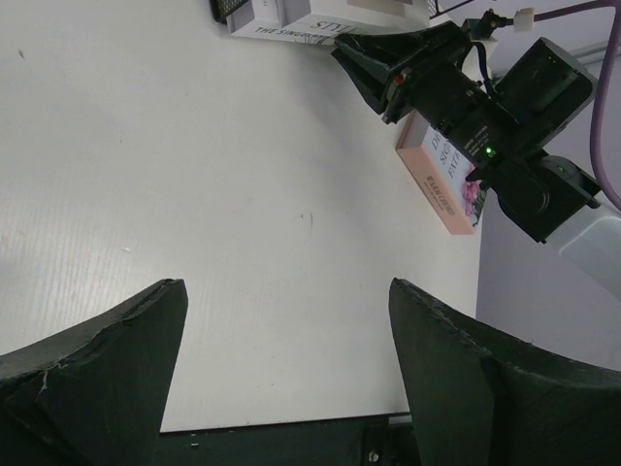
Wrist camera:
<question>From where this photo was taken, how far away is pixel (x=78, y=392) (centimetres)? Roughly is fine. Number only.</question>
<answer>7</answer>
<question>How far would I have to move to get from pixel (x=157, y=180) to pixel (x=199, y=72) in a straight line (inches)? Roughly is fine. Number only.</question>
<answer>5</answer>
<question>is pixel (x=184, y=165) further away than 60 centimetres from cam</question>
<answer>No.</answer>
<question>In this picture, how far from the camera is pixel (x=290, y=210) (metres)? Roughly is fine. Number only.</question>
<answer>0.48</answer>
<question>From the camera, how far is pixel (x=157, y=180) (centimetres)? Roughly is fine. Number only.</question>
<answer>36</answer>
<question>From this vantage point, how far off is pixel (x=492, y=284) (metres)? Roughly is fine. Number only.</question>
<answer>0.88</answer>
